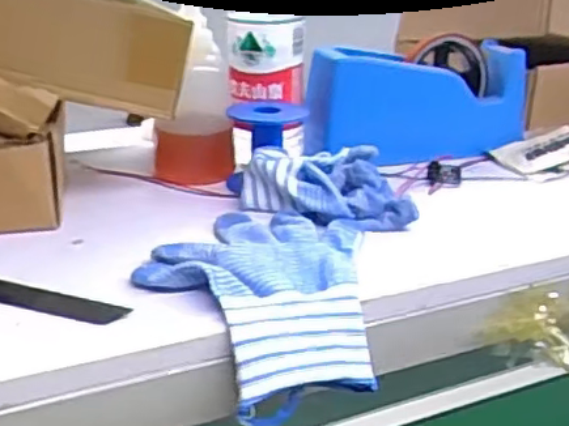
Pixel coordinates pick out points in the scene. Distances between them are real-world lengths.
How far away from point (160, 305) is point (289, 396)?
0.283 feet

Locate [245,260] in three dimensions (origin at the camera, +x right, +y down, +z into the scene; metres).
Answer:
(-0.023, 0.028, 0.450)

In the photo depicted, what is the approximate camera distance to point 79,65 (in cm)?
47.7

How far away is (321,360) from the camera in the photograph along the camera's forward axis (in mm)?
418

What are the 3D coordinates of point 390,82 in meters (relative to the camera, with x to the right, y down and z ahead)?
(0.091, -0.112, 0.656)

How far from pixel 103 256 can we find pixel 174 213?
0.081m

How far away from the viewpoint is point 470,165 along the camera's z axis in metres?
0.663

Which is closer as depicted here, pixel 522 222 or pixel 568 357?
pixel 568 357

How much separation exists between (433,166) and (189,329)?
0.317 meters

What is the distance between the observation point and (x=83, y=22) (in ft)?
1.534

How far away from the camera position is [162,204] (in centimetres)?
56.0

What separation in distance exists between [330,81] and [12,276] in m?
0.311

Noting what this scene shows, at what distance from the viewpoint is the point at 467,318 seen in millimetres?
483

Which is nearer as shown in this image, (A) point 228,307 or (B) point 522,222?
(A) point 228,307

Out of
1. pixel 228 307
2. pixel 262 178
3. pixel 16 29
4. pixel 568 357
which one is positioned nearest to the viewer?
pixel 228 307

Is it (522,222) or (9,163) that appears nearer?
(9,163)

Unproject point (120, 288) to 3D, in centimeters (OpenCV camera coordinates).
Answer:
(-9.4, 4.3, 43.9)

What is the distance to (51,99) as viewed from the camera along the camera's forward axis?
47.0 cm

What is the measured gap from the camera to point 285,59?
0.615 meters

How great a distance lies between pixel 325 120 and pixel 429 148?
0.104m

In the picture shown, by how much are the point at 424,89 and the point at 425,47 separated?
0.042 m

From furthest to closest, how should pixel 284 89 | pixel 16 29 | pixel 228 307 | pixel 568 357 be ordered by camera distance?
1. pixel 284 89
2. pixel 568 357
3. pixel 16 29
4. pixel 228 307

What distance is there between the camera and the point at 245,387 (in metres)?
0.400
